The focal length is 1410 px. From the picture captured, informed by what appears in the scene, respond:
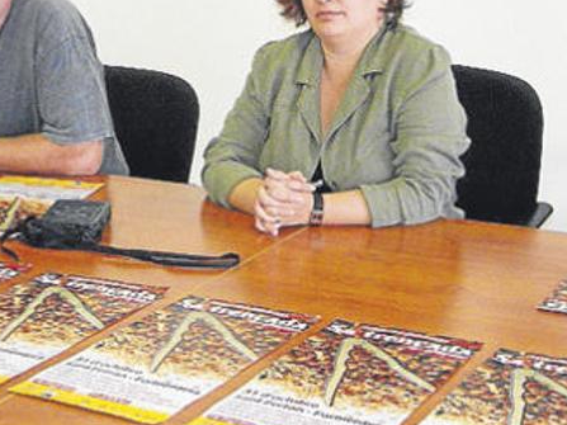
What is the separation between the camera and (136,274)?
7.55ft

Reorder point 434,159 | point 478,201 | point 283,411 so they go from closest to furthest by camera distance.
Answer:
point 283,411, point 434,159, point 478,201

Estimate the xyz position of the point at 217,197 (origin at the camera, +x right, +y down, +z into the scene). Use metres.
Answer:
(-0.13, -0.03, 2.72)

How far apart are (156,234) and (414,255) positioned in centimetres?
47

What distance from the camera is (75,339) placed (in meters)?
1.99

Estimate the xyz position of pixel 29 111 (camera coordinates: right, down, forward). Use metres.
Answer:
(-0.58, -0.23, 3.23)

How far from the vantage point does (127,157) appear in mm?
3336

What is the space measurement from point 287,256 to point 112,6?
9.10 feet

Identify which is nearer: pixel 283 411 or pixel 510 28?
pixel 283 411

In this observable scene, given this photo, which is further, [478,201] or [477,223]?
[478,201]

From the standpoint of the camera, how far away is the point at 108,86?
3.35 m

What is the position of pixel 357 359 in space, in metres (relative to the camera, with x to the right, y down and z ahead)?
(0.10, 0.20, 1.90)

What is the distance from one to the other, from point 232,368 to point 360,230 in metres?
0.72

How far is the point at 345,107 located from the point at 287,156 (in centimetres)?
16

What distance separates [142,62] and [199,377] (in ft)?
10.7

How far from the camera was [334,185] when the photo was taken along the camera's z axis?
2795 mm

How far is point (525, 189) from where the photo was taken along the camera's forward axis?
10.2 ft

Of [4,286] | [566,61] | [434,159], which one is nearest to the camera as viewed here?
[4,286]

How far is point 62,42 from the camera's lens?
3167mm

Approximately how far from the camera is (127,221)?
8.58ft

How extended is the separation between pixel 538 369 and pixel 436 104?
973mm

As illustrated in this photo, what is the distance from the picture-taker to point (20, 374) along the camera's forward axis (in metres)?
1.87

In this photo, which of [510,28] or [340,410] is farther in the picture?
[510,28]
